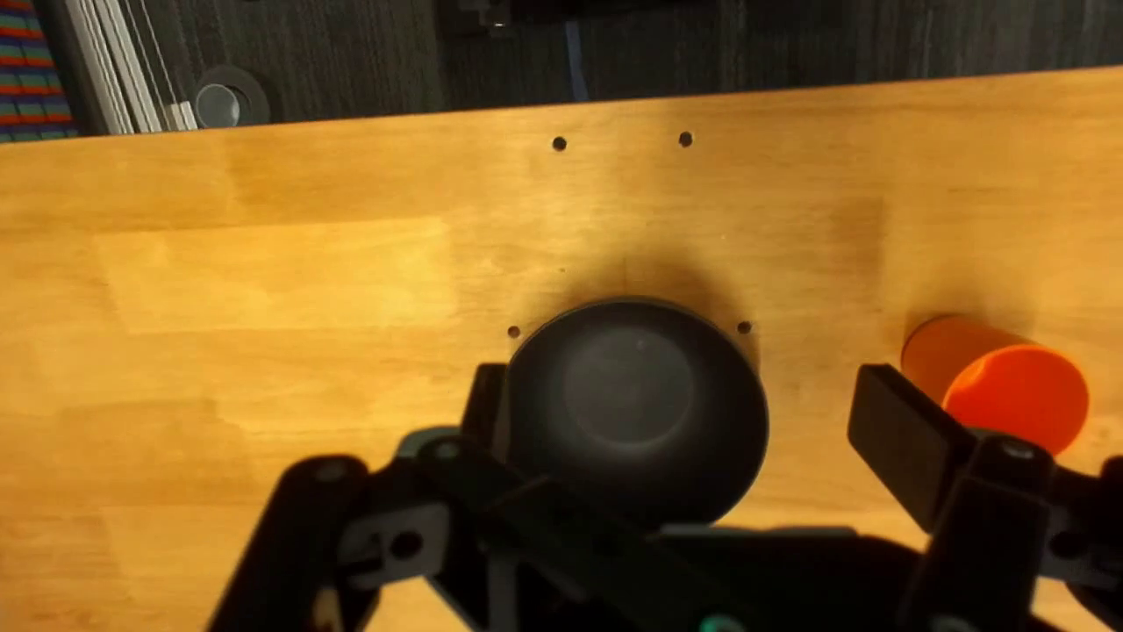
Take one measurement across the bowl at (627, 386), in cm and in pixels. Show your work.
Physical size ≈ 16.9 cm
Edge pixels: (517, 352), (762, 462)
Size in pixels = √((762 - 517)² + (462 - 352)²) = 269 px
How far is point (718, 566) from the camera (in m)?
0.088
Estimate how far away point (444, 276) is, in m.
0.455
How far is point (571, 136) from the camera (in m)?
0.415
